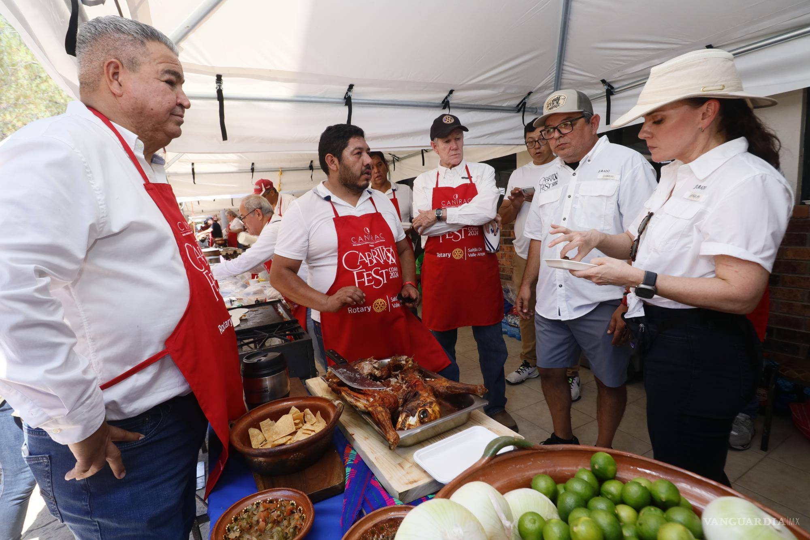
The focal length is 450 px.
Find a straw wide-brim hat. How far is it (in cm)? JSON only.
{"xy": [691, 83], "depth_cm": 119.0}
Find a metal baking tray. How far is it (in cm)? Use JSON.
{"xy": [437, 425], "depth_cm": 109.8}
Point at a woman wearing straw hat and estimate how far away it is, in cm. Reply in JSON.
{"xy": [695, 253], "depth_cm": 121.2}
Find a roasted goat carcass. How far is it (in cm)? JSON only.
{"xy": [398, 395], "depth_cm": 118.7}
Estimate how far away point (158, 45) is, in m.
1.03
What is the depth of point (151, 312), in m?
0.95
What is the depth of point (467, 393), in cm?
119.9
